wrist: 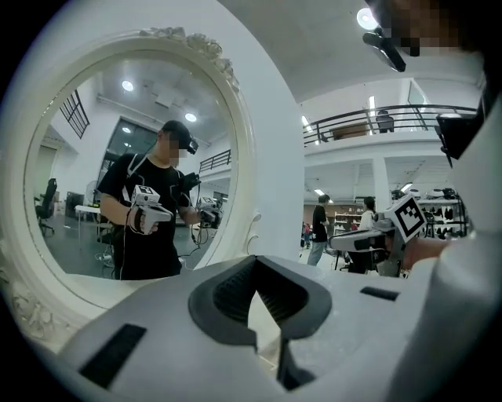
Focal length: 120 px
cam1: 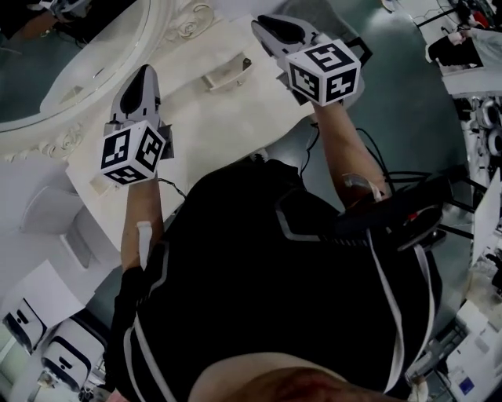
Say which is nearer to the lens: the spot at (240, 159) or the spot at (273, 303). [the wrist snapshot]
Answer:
spot at (273, 303)
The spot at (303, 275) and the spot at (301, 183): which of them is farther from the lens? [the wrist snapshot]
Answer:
spot at (301, 183)
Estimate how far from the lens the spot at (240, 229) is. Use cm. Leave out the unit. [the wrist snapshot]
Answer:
29.1
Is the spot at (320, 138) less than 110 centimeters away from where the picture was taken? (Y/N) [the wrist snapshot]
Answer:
N.
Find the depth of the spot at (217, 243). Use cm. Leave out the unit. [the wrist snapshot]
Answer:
27.9
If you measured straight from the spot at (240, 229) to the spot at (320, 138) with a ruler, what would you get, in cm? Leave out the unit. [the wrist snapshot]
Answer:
320.7
